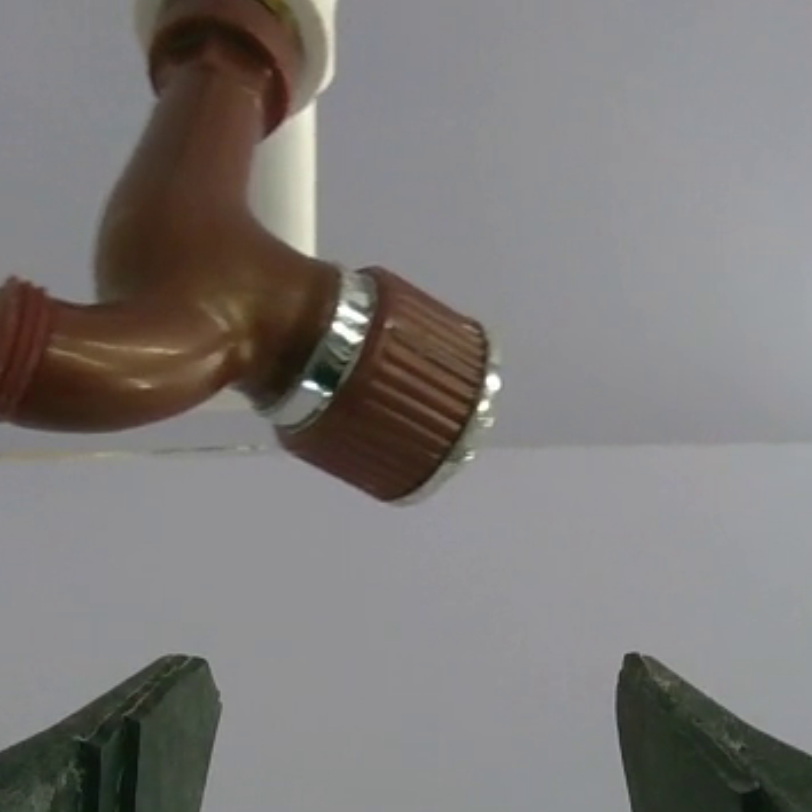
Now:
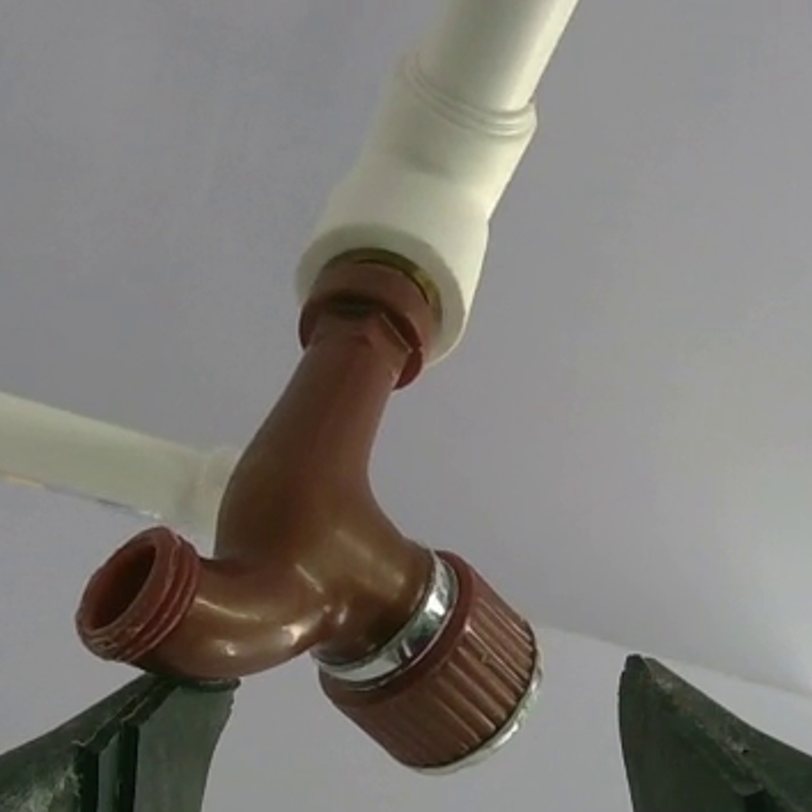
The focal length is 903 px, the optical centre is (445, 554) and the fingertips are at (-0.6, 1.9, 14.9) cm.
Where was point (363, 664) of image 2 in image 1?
[293, 395]
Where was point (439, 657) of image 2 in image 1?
[369, 363]
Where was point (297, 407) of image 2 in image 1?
[152, 150]
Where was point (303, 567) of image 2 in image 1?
[193, 298]
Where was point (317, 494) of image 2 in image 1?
[190, 227]
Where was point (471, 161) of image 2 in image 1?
out of view
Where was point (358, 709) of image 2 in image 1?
[314, 449]
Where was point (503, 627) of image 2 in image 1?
[440, 323]
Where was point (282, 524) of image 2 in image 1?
[158, 260]
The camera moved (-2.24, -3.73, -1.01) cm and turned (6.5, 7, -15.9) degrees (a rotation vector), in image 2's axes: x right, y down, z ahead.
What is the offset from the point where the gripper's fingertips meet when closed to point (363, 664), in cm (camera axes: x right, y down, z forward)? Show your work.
In image 1: (293, 395)
Lens distortion: small
Corrected for the turn = (293, 395) rotated by (-6.5, -7, 15.9) degrees = (218, 444)
Disparity in y = 444 - 664 = -220 px
Pixels from centre = 444 - 554 = -110 px
Depth = (focal length * move down - pixels from centre * move ahead) / disparity = (903 * (-3.73) - (-110) * (-1.01)) / (-220) = (-3368.19 - 111.1) / (-220) = -3479.29 / (-220) = 15.8 cm
Right of the camera = (x - centre x) * depth / focal length = (363 - 445) * 15.8 / 903 = -1.4 cm
Down from the camera = (y - centre y) * depth / focal length = (664 - 554) * 15.8 / 903 = 1.9 cm
Offset = (right, down, depth) - fingertips = (-1.4, 1.9, 15.8) - (-0.6, 1.9, 14.9) = (-0.8, 0.0, 0.9) cm
Is that point where the fingertips would close? maybe
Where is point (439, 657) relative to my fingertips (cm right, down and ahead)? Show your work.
In image 1: (369, 363)
Lens distortion: small
Corrected for the turn = (369, 363) rotated by (-6.5, -7, 15.9) degrees = (301, 436)
Disparity in y = 436 - 657 = -221 px
Pixels from centre = 436 - 554 = -118 px
Depth = (focal length * move down - pixels from centre * move ahead) / disparity = (903 * (-3.73) - (-118) * (-1.01)) / (-221) = (-3368.19 - 119.18) / (-221) = -3487.37 / (-221) = 15.8 cm
Right of the camera = (x - centre x) * depth / focal length = (439 - 445) * 15.8 / 903 = -0.1 cm
Down from the camera = (y - centre y) * depth / focal length = (657 - 554) * 15.8 / 903 = 1.8 cm
Offset = (right, down, depth) - fingertips = (-0.1, 1.8, 15.8) - (-0.6, 1.9, 14.9) = (0.5, -0.1, 0.9) cm
Is that point where the fingertips would close? maybe
